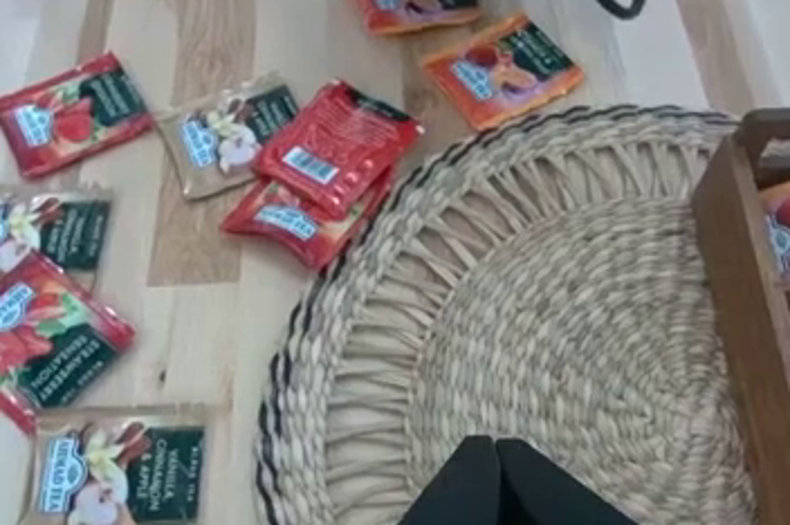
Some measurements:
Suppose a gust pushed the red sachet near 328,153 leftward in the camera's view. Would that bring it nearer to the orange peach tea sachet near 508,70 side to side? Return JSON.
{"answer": "no"}
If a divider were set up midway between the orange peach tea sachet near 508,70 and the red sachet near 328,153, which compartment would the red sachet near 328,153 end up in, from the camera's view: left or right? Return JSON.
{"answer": "left"}
